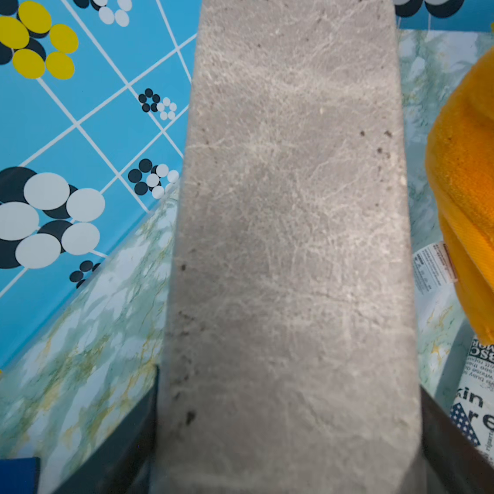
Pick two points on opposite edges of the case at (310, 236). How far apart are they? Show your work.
True span: about 6.3 cm
Edge pixels: (175, 236), (409, 236)
Span in pixels = 409 - 175 = 234 px
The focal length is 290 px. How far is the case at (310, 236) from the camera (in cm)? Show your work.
Distance from the camera = focal length * true span / span in pixels = 290 * 6.3 / 234 = 7.8 cm
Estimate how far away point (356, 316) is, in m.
0.07
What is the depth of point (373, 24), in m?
0.10
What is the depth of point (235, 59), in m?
0.09
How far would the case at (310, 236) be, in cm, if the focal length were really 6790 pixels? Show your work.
Distance from the camera = focal length * true span / span in pixels = 6790 * 6.3 / 234 = 182.8 cm
